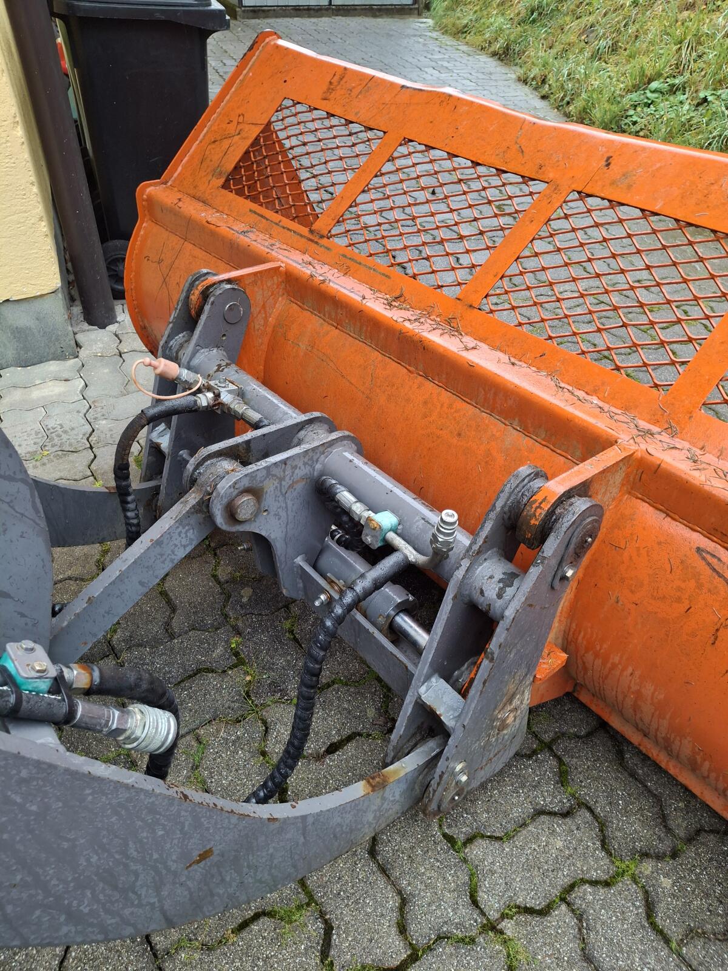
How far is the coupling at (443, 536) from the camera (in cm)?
81.2
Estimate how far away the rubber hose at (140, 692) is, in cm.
69.9
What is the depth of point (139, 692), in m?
0.67
